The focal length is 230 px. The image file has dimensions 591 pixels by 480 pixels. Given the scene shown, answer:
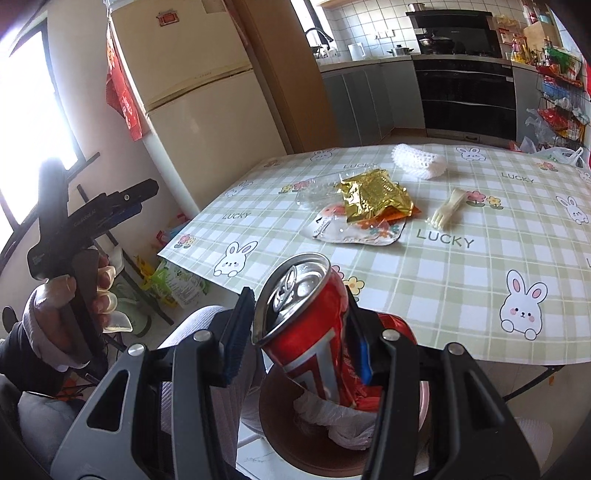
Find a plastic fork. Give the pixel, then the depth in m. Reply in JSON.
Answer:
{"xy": [445, 212], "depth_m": 0.304}

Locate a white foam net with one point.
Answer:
(419, 162)

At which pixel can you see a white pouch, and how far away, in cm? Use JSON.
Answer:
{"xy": [351, 230], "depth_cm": 36.1}

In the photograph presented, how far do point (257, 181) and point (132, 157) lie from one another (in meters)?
0.904

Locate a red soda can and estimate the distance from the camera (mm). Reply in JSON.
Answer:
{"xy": [314, 332], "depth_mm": 83}

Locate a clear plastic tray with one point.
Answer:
[317, 190]

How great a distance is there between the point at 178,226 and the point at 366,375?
1.279 metres

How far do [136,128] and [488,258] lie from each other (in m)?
1.180

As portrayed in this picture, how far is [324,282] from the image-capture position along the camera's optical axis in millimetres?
90

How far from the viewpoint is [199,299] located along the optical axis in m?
1.098

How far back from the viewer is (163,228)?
4.053 ft

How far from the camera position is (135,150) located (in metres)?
0.989

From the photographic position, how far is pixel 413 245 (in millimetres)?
300

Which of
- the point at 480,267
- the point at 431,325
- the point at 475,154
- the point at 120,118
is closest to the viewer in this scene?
the point at 431,325

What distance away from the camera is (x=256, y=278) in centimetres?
36.1

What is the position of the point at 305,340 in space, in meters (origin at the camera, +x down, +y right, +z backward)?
(0.041, 0.004, -0.082)

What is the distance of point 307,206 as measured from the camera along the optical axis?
1.575ft

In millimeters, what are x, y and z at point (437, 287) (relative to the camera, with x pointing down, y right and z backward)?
(63, 175, -236)

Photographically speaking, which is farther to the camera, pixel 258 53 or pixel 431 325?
pixel 258 53

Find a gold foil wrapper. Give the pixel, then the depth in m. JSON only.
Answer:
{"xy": [373, 195], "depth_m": 0.363}

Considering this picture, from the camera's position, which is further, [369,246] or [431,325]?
[369,246]

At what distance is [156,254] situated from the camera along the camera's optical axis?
121.2 centimetres

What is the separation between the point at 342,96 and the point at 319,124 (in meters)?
0.455
